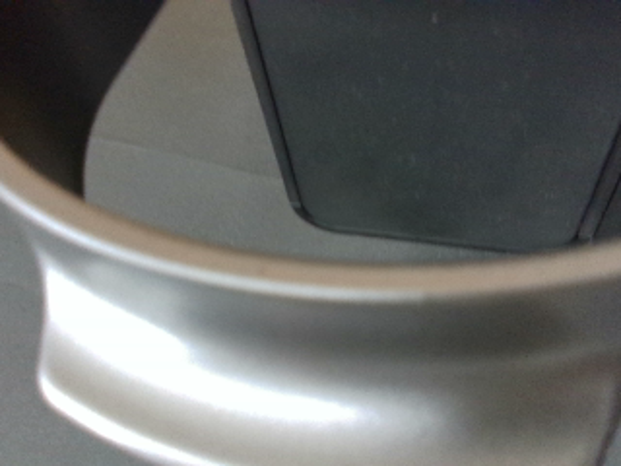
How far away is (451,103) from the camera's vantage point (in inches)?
7.40

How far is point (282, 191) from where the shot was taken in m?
0.42

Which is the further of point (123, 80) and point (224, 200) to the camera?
point (123, 80)

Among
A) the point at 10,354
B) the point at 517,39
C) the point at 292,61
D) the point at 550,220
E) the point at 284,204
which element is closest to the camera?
the point at 517,39

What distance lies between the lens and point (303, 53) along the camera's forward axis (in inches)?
7.24

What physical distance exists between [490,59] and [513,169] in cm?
4.8

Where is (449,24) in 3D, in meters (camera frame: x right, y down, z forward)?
(0.036, -0.058, 0.166)

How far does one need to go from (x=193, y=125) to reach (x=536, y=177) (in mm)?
305

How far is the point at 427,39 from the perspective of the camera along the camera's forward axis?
17.1 centimetres

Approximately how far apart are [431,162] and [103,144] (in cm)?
31.2

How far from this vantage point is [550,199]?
0.21 meters

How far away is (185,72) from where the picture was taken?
1.588 feet

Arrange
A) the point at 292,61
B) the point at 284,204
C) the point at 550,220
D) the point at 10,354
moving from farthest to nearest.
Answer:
the point at 284,204 > the point at 10,354 > the point at 550,220 > the point at 292,61

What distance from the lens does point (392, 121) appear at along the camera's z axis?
0.20 m

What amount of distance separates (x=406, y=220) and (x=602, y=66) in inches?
3.83

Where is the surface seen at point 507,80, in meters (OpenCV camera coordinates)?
(0.055, -0.045, 0.176)

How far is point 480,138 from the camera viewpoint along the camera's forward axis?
0.20 m

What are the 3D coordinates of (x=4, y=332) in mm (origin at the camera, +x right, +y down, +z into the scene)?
(-191, 61, 362)

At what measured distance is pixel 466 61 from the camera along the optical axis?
0.17m

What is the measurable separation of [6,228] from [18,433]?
0.15m

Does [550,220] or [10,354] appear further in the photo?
[10,354]

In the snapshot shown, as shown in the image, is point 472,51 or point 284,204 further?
point 284,204

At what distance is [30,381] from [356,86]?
0.27 metres
